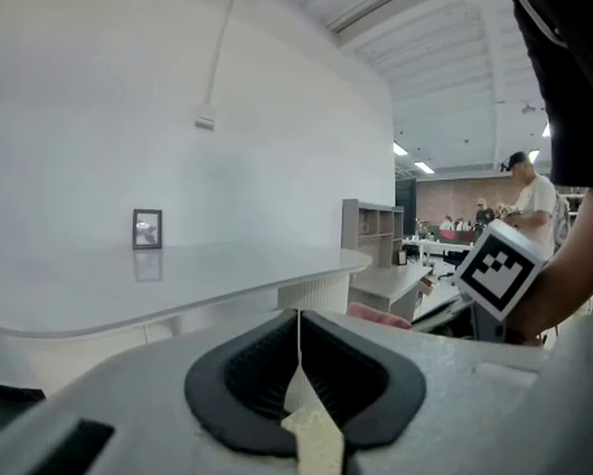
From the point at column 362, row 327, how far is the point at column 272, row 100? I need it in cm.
Estimated: 123.3 centimetres.
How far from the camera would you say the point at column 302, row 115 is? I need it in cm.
Close to 112.2 centimetres.
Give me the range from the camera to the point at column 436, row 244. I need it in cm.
335.4 centimetres from the camera.
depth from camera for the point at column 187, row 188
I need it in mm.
773 millimetres or so.
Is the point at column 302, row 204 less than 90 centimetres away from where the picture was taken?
no
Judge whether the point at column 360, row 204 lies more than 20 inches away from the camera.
yes
